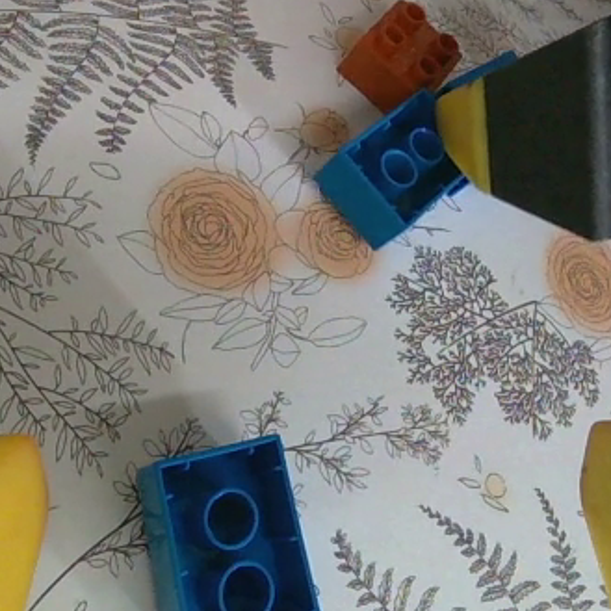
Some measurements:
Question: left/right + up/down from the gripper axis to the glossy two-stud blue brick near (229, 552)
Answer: Move 0.018 metres left and 0.073 metres down.

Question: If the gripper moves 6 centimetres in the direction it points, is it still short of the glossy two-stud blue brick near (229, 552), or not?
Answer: No.

